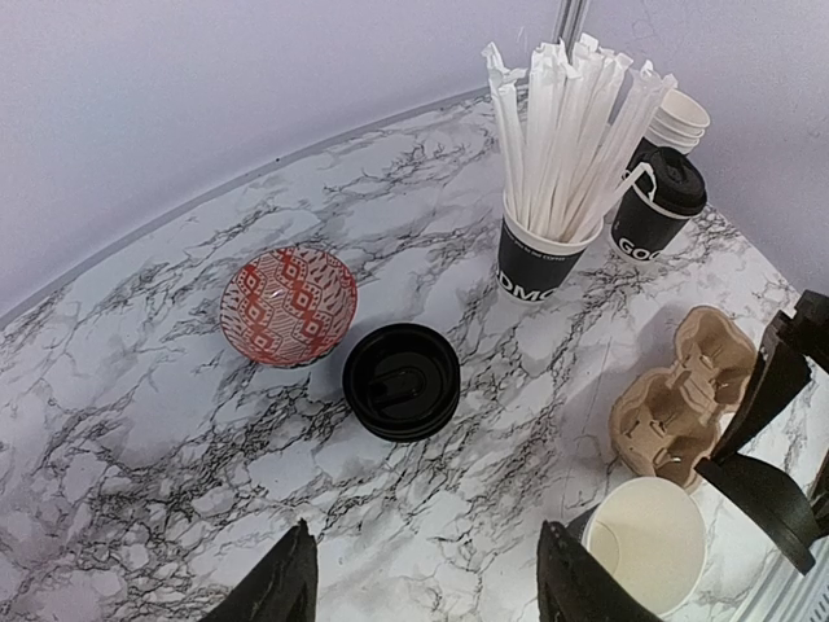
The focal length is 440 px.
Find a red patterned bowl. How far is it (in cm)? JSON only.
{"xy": [289, 305], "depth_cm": 39.8}
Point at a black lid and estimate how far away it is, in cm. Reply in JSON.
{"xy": [402, 376], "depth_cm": 34.6}
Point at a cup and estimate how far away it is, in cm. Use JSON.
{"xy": [534, 264], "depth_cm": 36.1}
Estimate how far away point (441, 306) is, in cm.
42.1
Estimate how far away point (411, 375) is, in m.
0.345
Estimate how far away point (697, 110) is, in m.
0.431
